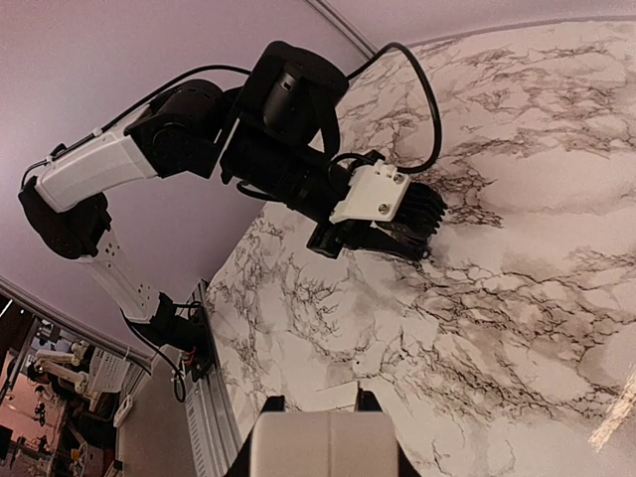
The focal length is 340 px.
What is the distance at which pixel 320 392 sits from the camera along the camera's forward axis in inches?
13.47

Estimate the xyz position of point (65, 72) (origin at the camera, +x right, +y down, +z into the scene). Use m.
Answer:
(-0.545, -0.365, 0.567)

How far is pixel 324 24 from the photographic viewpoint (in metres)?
0.757

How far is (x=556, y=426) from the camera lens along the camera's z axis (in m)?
0.158

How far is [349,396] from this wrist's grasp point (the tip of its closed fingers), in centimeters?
24.3

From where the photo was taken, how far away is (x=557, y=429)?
156mm

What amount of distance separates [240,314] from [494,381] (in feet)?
1.455

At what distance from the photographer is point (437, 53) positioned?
1.722 feet

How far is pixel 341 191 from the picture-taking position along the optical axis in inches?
11.31

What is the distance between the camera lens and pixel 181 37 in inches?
25.46

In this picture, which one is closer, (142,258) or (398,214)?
(398,214)

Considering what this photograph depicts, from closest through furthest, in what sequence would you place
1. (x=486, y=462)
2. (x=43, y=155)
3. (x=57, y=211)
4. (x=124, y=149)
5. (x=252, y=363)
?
(x=486, y=462) < (x=124, y=149) < (x=57, y=211) < (x=252, y=363) < (x=43, y=155)

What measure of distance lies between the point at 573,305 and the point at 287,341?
1.107 ft

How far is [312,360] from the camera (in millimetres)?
380

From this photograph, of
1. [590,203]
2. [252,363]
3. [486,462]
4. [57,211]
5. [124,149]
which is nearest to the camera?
[486,462]

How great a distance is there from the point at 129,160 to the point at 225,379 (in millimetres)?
375

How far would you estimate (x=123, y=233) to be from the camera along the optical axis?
28.49 inches

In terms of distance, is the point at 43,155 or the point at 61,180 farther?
the point at 43,155

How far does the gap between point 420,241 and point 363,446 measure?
0.287 metres

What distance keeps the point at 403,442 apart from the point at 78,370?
1.442m

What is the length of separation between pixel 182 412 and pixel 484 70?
2.483ft

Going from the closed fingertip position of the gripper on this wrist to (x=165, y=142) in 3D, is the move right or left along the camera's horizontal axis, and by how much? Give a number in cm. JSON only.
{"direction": "left", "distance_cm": 11.8}

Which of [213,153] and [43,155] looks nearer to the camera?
[213,153]

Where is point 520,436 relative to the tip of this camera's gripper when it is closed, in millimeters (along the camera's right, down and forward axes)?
(140, 84, 80)

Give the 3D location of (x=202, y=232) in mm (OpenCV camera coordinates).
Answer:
(-259, -10, 796)

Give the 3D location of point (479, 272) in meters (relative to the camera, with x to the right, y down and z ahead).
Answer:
(0.148, 0.032, 0.273)

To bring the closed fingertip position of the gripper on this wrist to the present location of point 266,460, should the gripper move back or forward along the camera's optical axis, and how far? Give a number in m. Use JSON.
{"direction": "back", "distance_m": 0.033}
